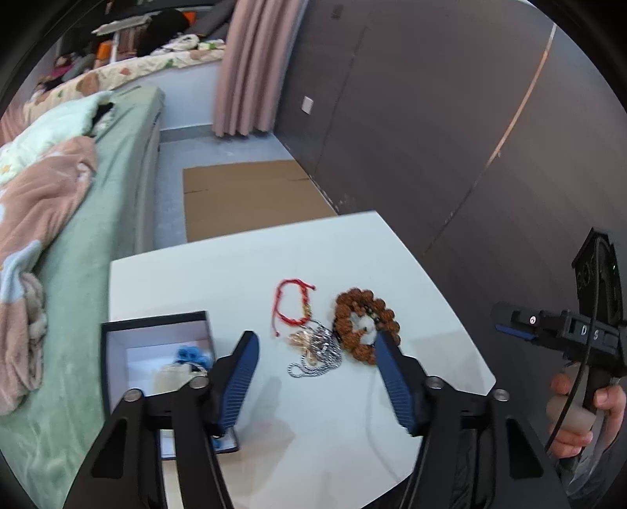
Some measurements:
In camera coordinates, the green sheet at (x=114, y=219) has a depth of 29.3 cm.
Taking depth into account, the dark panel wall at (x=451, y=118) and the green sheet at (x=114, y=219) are 84.5 cm apart.
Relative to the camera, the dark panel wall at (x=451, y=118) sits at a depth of 51.4 cm.
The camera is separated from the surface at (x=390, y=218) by 84.5 cm.
